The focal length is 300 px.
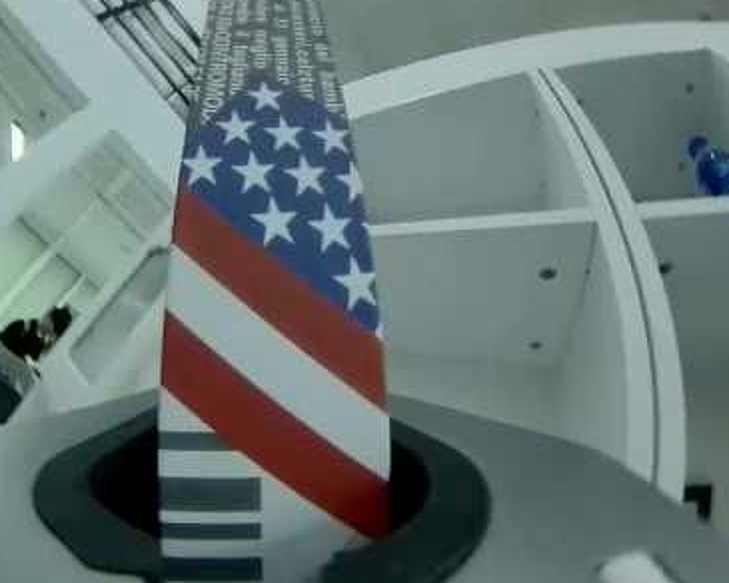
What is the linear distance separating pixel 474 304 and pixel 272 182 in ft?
1.070

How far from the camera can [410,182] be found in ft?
2.041

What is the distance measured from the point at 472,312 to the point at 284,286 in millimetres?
338

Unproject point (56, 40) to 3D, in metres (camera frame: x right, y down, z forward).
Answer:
(-1.748, -1.479, 0.763)

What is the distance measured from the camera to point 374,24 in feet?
9.807

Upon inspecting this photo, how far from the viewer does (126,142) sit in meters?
1.283

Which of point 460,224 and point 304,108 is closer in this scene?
point 304,108

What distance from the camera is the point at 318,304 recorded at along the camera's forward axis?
0.067 meters

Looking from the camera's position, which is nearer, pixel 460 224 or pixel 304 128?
pixel 304 128

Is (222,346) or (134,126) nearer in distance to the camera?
(222,346)

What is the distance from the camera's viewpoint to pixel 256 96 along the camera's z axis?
0.245 ft

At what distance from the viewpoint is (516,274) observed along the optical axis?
0.305 meters

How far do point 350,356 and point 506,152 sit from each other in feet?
1.900

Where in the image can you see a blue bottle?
[714, 168]

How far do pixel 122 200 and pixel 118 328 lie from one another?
2.662m

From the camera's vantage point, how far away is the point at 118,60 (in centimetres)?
112.2

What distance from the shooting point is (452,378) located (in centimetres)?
43.3

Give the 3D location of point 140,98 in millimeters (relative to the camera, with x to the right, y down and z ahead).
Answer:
(-1371, -1221, 1297)
